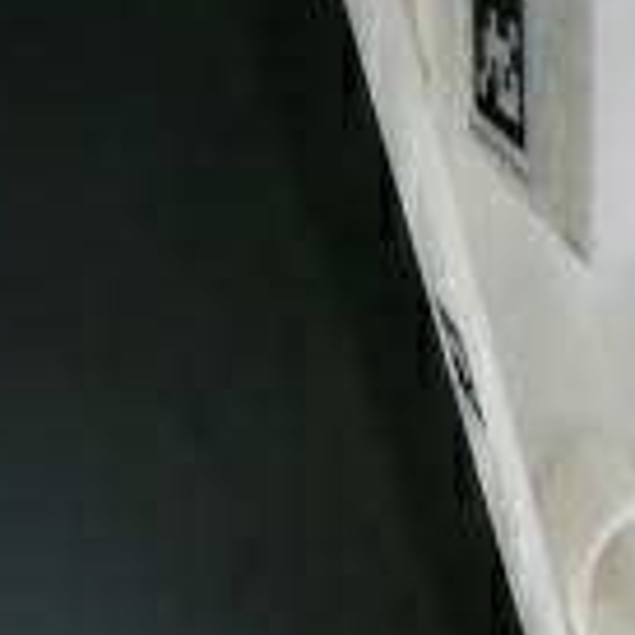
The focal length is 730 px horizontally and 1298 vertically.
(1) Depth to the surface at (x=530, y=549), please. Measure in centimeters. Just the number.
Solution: 20.8
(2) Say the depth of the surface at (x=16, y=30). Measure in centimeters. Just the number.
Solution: 17.6
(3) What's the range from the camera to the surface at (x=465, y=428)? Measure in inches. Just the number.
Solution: 8.9
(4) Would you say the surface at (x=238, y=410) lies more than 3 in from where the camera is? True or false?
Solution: true
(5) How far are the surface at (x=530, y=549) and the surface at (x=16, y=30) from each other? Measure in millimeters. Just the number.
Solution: 155
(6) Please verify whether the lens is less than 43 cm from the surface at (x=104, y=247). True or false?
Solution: true
